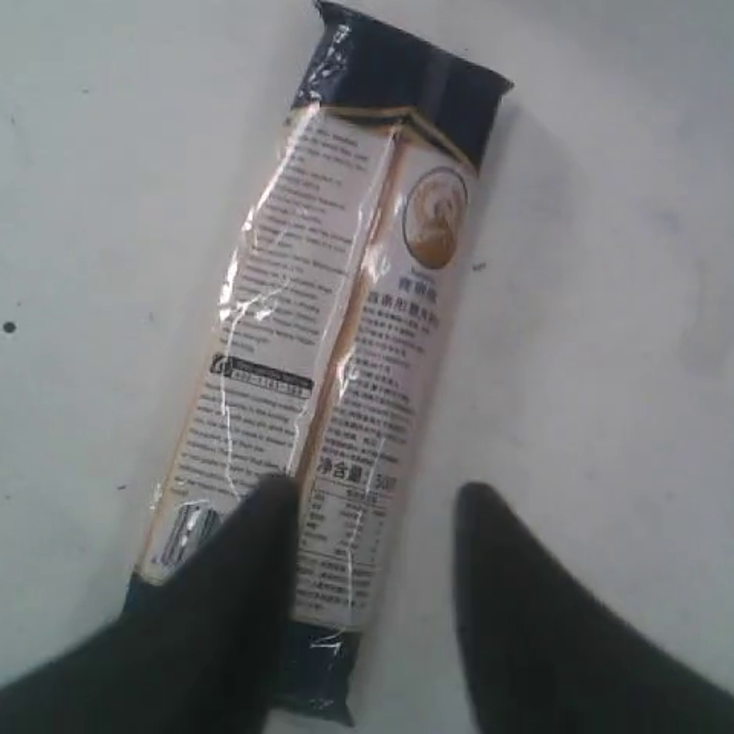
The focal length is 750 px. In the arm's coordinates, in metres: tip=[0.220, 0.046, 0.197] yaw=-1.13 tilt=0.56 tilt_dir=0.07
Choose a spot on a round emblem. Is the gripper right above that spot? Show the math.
Round emblem: pixel (431, 211)
Spot straight below the gripper: (261, 485)
Gap right in the image ≈ 0.063 m
Gap up in the image ≈ 0.115 m
Image right, in the arm's axes = (cos(yaw), sin(yaw)) = (cos(-1.13), sin(-1.13)) = (0.427, -0.904)
Image up, in the arm's axes = (-sin(yaw), cos(yaw)) = (0.904, 0.427)
Move = gap right × image right + gap up × image up = 0.063 × (0.427, -0.904) + 0.115 × (0.904, 0.427) = (0.131, -0.008) m
Target = tip + move = (0.220, 0.046) + (0.131, -0.008) = (0.351, 0.038) m
Length of the move = √(0.131² + (-0.008)²) = 0.131 m
Lined up (within 0.02 m)? 0.131 ≥ 0.02, so no
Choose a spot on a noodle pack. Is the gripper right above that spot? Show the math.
Noodle pack: pixel (337, 352)
Spot straight below the gripper: (261, 485)
Gap right in the image ≈ 0.024 m
Gap up in the image ≈ 0.053 m
Image right, in the arm's axes = (cos(yaw), sin(yaw)) = (cos(-1.13), sin(-1.13)) = (0.427, -0.904)
Image up, in the arm's axes = (-sin(yaw), cos(yaw)) = (0.904, 0.427)
Move = gap right × image right + gap up × image up = 0.024 × (0.427, -0.904) + 0.053 × (0.904, 0.427) = (0.058, 0.001) m
Target = tip + move = (0.220, 0.046) + (0.058, 0.001) = (0.278, 0.047) m
Length of the move = √(0.058² + 0.001²) = 0.058 m
Lined up (within 0.02 m)? 0.058 ≥ 0.02, so no
